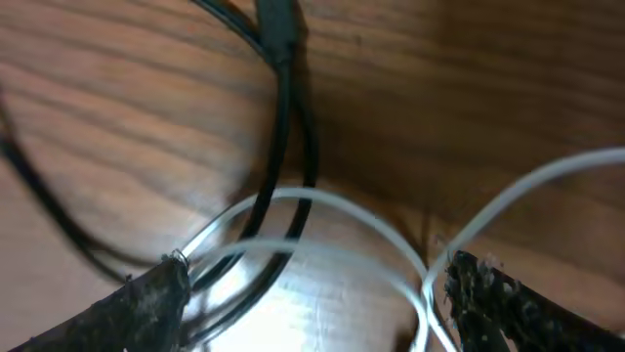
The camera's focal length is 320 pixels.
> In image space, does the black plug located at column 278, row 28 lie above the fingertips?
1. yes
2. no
1. yes
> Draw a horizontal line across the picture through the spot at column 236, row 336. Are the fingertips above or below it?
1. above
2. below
1. above
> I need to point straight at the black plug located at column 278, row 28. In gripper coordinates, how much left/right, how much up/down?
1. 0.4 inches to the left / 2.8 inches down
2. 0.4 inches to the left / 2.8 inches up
2. 0.4 inches to the left / 2.8 inches up
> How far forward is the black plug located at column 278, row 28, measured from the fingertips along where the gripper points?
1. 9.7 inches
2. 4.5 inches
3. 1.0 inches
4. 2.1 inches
4. 2.1 inches
